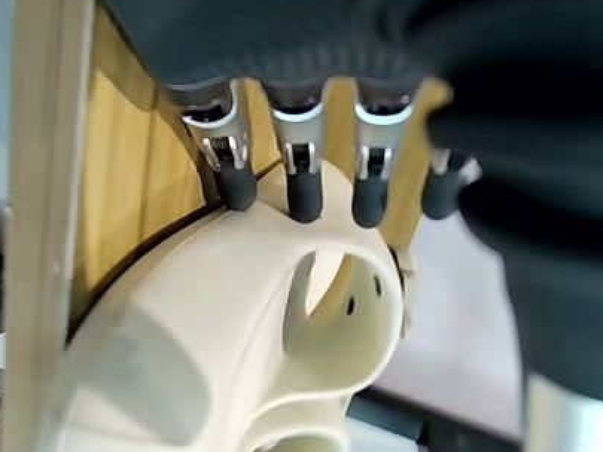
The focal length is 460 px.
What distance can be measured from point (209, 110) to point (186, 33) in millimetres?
32

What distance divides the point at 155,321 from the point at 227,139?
4.5 cm

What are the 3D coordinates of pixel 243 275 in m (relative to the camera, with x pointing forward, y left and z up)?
(0.123, 0.015, -0.013)

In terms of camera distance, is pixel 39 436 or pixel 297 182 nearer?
pixel 39 436

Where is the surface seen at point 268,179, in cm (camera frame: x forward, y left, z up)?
(15.0, 0.9, 1.4)

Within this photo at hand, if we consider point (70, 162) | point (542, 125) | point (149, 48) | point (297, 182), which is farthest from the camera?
point (297, 182)

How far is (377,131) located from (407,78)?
0.185 ft

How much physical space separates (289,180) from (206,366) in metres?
0.058

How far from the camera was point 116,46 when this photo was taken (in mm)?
90

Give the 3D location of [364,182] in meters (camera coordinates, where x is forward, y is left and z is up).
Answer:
(0.139, -0.019, 0.013)

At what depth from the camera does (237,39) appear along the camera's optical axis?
69 mm

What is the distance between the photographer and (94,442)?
10.2 centimetres

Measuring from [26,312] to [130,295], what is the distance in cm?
1.9

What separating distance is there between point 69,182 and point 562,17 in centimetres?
8.6

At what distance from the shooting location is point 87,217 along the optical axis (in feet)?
0.331

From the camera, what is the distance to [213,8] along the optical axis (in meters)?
0.066

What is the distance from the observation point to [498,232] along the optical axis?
0.061 meters

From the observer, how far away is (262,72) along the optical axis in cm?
7.4

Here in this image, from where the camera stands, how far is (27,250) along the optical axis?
0.102 meters

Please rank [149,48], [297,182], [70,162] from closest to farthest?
[149,48]
[70,162]
[297,182]

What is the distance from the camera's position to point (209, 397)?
0.114 meters

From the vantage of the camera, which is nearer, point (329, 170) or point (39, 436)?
point (39, 436)
